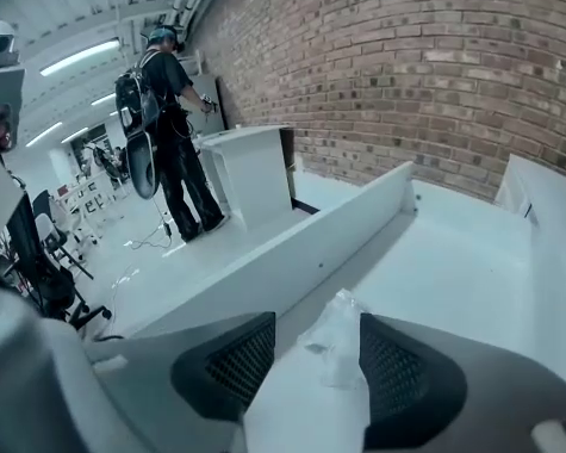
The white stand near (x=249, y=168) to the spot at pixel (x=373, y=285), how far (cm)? 124.2 centimeters.
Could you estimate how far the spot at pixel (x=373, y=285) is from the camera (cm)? 23.3 centimeters.
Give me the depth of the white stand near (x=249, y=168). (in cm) 130.2 centimeters.
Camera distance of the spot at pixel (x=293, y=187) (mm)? 1647 millimeters.
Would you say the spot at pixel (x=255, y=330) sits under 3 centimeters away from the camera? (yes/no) No.
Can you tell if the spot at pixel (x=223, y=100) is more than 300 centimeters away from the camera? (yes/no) No.
